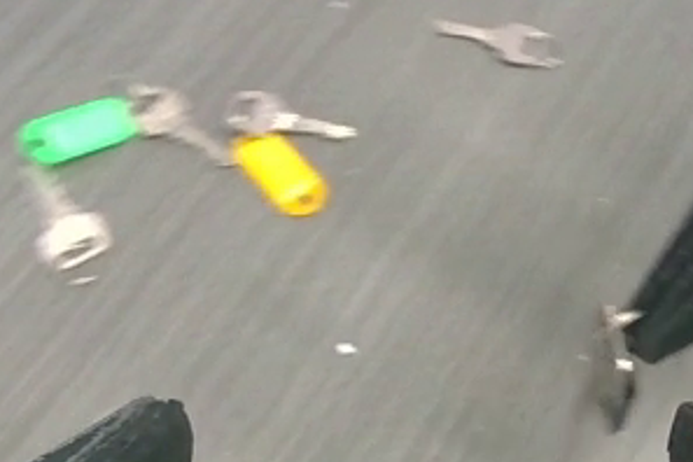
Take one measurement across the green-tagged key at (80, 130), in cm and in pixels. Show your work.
Physical span ~ 4.7 cm
Opposite edges: (21, 149), (132, 114)
Span in the image = sqrt((132 - 21)**2 + (149 - 114)**2) = 116 px
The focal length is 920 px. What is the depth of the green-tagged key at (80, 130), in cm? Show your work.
Depth = focal length * physical span / span in the image = 920 * 4.7 / 116 = 37.3 cm
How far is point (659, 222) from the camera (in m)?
0.407
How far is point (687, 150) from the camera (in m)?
0.424
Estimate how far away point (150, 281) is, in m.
0.368
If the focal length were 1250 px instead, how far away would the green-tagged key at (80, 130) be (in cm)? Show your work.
Depth = focal length * physical span / span in the image = 1250 * 4.7 / 116 = 50.6 cm
